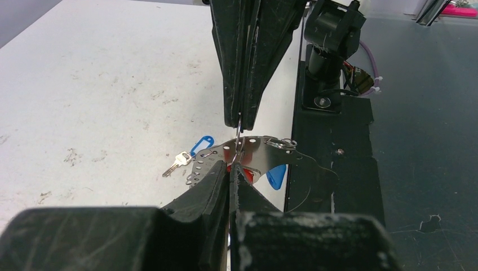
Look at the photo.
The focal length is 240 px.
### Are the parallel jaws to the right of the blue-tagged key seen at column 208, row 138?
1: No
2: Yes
2

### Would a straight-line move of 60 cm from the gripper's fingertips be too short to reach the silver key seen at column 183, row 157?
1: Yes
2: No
2

